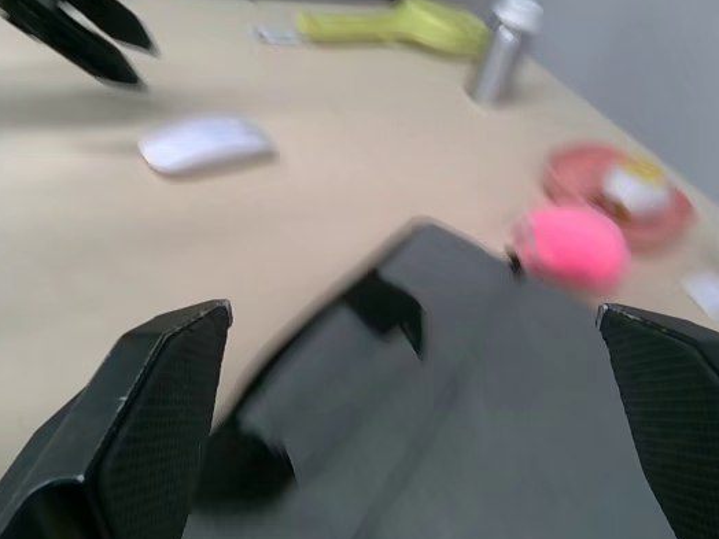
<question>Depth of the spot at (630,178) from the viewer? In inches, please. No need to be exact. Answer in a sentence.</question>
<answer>It's roughly 20 in from the lens.</answer>
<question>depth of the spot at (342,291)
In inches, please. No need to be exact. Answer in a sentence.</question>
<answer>The depth is 14 in.</answer>
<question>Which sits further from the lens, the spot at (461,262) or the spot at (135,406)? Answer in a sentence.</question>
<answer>The spot at (461,262) sits farther back.</answer>
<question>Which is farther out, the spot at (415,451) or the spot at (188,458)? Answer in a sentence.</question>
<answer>The spot at (415,451) is the more distant one.</answer>
